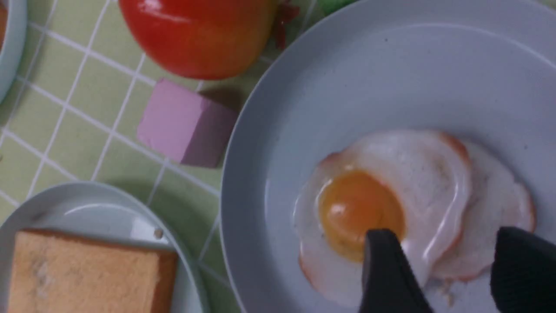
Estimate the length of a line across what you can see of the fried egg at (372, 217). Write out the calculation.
Real size ≈ 8.4 cm
Edge pixels: (299, 240), (470, 187)
Apparent size = sqrt((470 - 299)^2 + (240 - 187)^2) = 179 px
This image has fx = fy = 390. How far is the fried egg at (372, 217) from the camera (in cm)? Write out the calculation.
Depth = focal length * real size / apparent size = 390 * 8.4 / 179 = 18.3 cm
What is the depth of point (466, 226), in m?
0.176
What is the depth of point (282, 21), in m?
0.209
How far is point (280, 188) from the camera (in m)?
0.216
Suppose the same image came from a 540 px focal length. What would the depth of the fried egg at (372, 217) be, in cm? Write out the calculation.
Depth = focal length * real size / apparent size = 540 * 8.4 / 179 = 25.3 cm
